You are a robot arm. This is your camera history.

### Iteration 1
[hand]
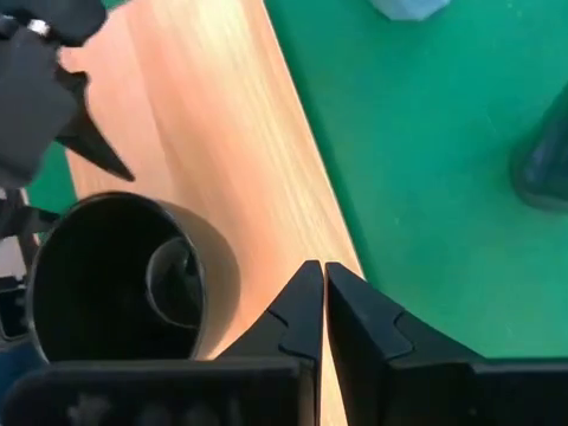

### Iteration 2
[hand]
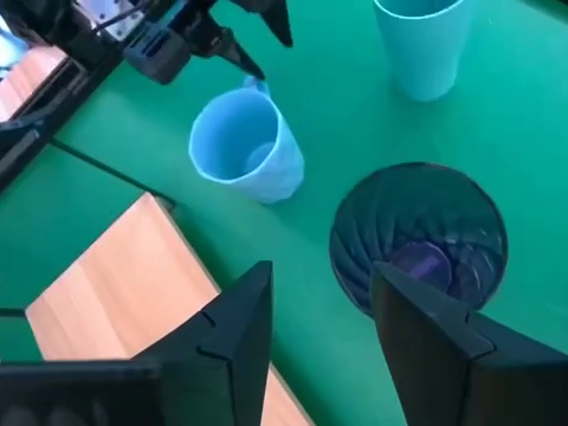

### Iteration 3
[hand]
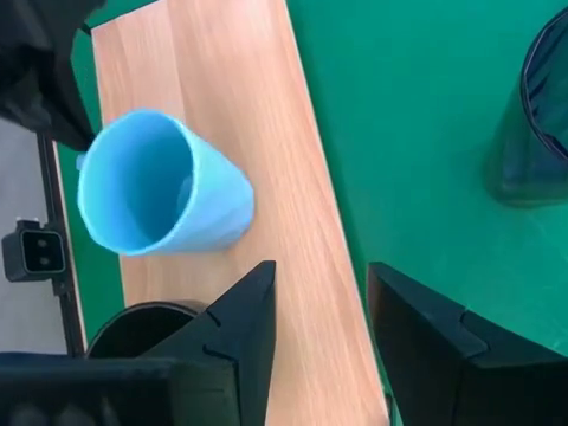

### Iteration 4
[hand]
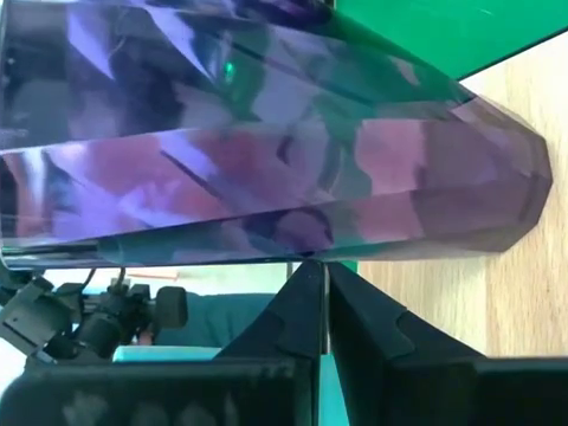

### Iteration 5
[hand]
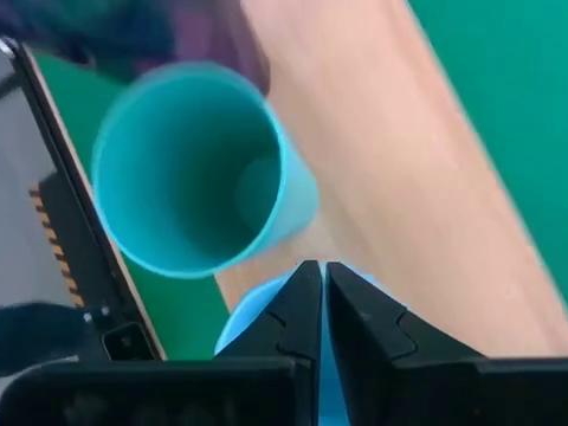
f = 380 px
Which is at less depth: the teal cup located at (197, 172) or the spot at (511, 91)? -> the teal cup located at (197, 172)
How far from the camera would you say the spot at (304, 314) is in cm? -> 7.3cm
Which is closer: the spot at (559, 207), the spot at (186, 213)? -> the spot at (186, 213)
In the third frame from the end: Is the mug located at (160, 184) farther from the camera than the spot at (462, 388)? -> yes
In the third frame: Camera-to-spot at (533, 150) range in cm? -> 17.8cm
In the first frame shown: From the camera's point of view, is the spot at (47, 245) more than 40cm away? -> no
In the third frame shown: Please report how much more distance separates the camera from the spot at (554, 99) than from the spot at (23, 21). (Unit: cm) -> 6.2cm
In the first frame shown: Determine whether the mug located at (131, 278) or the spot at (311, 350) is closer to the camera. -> the spot at (311, 350)
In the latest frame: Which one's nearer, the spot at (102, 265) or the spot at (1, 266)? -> the spot at (102, 265)
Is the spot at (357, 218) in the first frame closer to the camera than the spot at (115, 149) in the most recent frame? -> no
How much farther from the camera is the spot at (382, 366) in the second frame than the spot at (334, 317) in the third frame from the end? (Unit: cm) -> 5.3cm
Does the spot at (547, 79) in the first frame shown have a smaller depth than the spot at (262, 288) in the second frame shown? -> no
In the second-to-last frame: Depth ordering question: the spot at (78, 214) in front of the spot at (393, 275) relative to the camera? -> yes
